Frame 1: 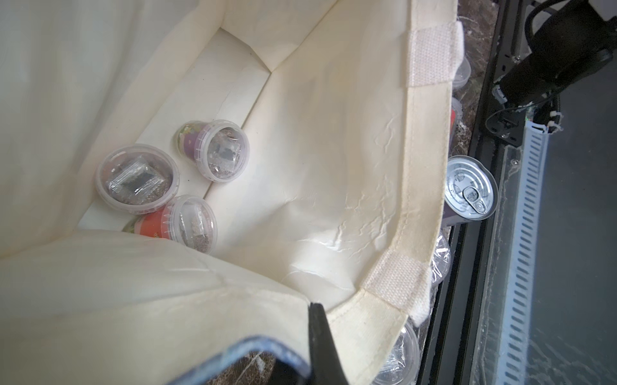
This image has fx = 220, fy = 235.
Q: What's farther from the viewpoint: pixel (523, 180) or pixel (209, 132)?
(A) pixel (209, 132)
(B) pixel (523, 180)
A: B
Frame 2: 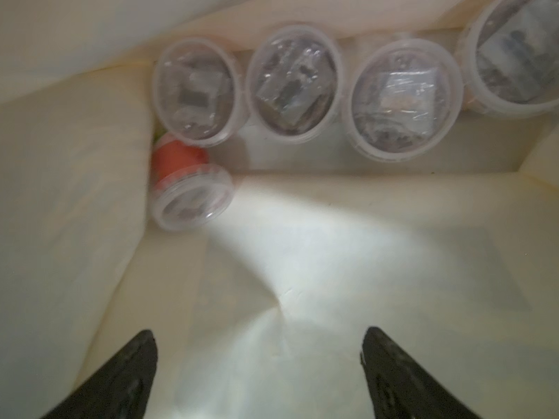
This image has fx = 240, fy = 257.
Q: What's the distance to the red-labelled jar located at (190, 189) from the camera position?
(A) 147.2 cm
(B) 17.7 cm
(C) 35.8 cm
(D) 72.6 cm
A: B
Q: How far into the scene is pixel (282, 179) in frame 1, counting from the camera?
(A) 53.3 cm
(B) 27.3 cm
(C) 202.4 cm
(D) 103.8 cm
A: B
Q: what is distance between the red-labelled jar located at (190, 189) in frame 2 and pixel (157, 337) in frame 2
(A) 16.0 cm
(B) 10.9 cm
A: B
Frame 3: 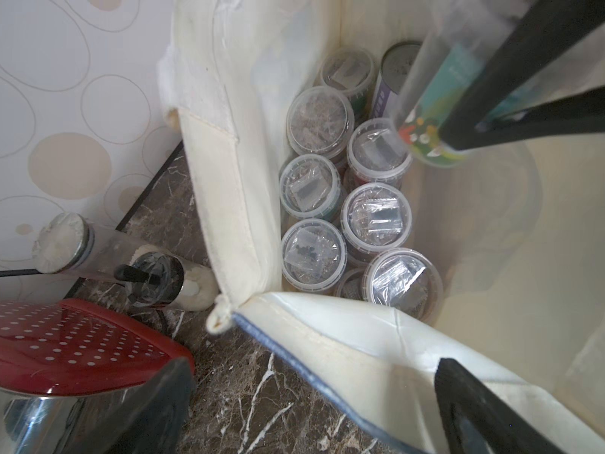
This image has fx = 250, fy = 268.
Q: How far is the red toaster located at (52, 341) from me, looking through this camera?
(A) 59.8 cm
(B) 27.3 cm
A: B
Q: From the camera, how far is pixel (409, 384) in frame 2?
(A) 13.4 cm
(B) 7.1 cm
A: B
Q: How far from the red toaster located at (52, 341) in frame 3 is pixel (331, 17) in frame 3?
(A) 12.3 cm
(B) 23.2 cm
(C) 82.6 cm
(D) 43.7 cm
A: D
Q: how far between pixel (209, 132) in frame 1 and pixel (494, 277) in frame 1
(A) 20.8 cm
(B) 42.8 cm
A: B
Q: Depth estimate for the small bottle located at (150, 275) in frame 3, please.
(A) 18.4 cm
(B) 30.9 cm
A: B
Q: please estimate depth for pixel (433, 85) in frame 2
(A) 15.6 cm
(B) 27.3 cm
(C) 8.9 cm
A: A
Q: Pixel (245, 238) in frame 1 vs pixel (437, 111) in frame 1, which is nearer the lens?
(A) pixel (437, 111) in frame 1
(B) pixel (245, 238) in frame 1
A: A
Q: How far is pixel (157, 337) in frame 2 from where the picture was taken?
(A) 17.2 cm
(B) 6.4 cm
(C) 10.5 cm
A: A
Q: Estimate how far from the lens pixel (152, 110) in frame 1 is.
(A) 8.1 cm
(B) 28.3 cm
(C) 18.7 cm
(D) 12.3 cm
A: B
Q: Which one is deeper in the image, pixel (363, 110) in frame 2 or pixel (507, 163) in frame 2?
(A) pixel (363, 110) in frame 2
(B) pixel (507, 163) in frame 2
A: B
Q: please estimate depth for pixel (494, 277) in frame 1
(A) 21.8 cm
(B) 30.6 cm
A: B
